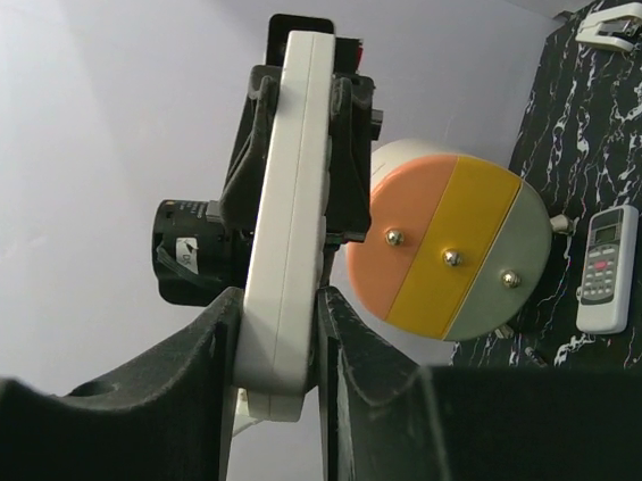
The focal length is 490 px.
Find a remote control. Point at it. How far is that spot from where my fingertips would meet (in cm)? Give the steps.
Where the fingertips would meet: at (278, 297), depth: about 14.9 cm
Remote control: at (602, 299), depth: about 49.0 cm
Forward = object depth - fingertip depth = 49.0 - 14.9 = 34.1 cm
Right of the fingertips: about 30.7 cm
Down from the fingertips: about 4.3 cm
Total distance = sqrt(forward^2 + right^2 + down^2) = sqrt(34.1^2 + 30.7^2 + 4.3^2) = 46.1 cm
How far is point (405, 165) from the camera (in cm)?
55.9
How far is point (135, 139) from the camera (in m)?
0.754
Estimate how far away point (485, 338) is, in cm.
70.6
